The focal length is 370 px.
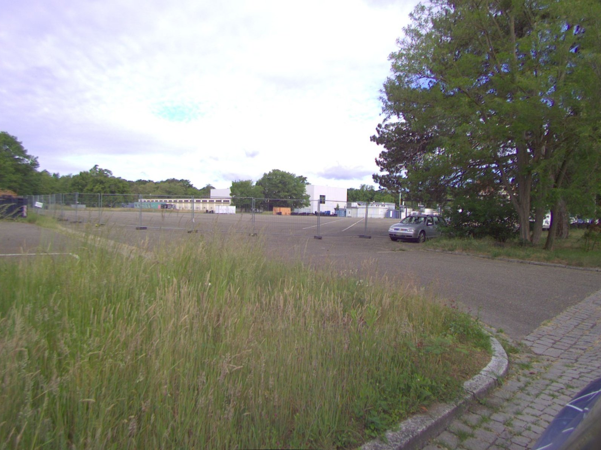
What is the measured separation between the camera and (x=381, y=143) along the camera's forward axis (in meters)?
24.6

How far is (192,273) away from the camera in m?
5.15

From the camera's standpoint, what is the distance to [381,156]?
24.5 meters

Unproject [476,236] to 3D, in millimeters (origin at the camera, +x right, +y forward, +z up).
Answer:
(7986, 17467, -499)

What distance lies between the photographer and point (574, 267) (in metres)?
12.4

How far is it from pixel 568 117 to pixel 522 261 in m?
4.65

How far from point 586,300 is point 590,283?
2.14 m

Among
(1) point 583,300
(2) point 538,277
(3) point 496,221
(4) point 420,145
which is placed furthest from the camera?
(4) point 420,145

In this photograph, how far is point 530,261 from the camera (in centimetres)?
1324

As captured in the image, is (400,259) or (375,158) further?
(375,158)

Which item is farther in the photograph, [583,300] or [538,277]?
[538,277]

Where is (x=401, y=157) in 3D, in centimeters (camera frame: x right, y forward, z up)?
(625, 2363, 408)

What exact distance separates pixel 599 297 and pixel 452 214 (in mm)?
10248

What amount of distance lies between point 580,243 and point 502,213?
524 cm

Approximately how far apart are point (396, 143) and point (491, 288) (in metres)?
16.8

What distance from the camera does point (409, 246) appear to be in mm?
17409

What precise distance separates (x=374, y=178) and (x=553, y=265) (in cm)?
1307

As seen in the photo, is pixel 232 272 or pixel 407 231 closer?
pixel 232 272

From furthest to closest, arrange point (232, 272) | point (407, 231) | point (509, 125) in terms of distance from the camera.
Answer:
point (407, 231)
point (509, 125)
point (232, 272)

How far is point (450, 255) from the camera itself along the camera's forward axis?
14200mm

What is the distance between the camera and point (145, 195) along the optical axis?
2101 cm

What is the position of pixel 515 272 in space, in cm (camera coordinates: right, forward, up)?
(585, 1056, -123)

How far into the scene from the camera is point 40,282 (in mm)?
3699
